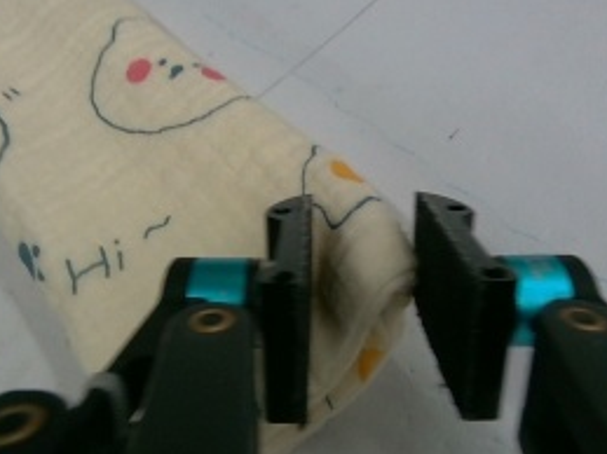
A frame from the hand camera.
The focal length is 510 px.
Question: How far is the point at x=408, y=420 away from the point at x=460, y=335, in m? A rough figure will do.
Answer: The distance is about 0.05 m.

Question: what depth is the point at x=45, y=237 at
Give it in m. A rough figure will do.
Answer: Its depth is about 0.11 m.

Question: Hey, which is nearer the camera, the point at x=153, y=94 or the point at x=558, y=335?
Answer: The point at x=558, y=335 is the nearer one.

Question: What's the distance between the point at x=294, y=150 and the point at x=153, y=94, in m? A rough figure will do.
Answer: Estimated: 0.05 m.

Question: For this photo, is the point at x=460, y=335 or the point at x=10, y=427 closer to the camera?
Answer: The point at x=10, y=427 is closer.

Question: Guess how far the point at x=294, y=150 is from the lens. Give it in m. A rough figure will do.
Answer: I'd estimate 0.10 m.

